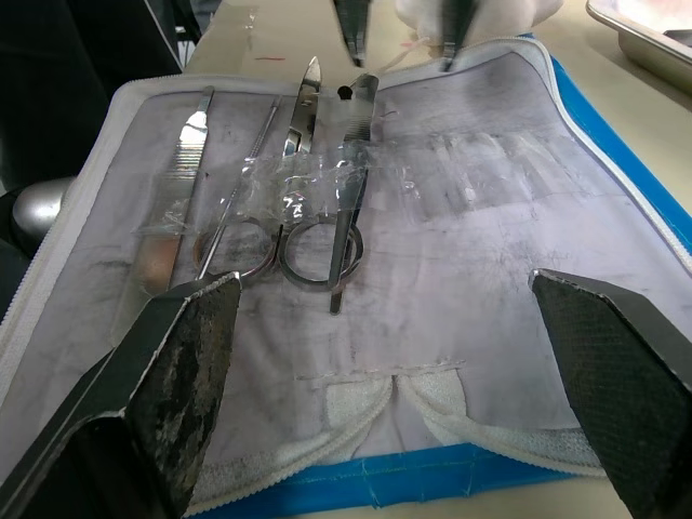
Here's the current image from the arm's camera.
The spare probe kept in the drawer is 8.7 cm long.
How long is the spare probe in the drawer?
The spare probe is 8.7 cm long.
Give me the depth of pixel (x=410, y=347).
Roughly 8.9cm from the viewpoint.
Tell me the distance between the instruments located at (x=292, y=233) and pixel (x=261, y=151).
I get 4.0cm.
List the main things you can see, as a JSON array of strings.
["open zippered case", "scissors", "slender metal instruments", "clear plastic strip", "metal tray", "beige tabletop", "dark gripper jaws"]
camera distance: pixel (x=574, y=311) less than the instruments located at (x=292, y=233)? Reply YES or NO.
YES
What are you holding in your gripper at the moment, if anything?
Nothing is held; the space between the jaws is empty.
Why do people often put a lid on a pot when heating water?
A lid traps heat, so the water boils sooner.
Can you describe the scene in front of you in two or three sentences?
An open zippered case with a worn, greyish lining and blue outer edges lies on a beige tabletop. Several metal instruments, including a pair of scissors, are tucked under a clear plastic strip on its left side. Dark gripper jaws reach in from both sides, and part of a metal tray shows at the upper right.
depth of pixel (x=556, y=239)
Roughly 10.7cm.
